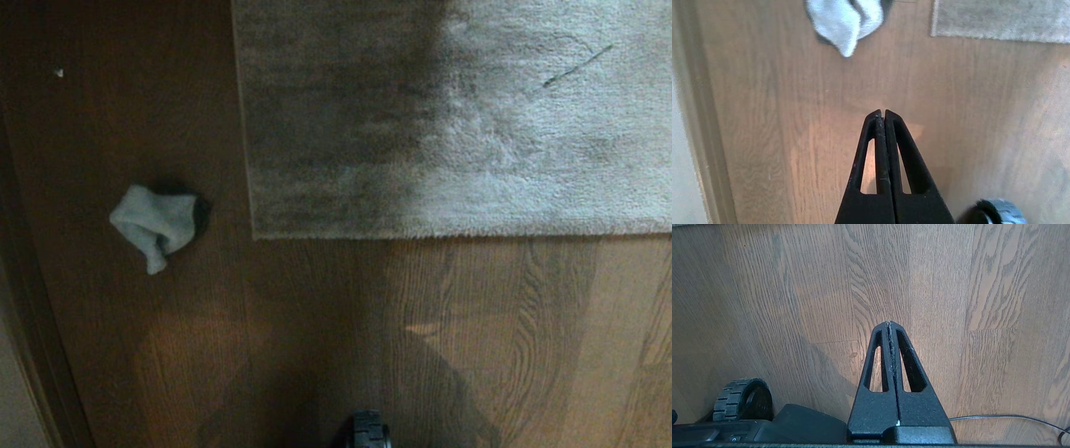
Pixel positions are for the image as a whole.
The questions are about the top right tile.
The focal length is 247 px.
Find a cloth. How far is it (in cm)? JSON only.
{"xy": [846, 17], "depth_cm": 36.3}
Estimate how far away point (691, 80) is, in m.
0.397
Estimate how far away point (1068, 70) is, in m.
0.481
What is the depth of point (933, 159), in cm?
54.5
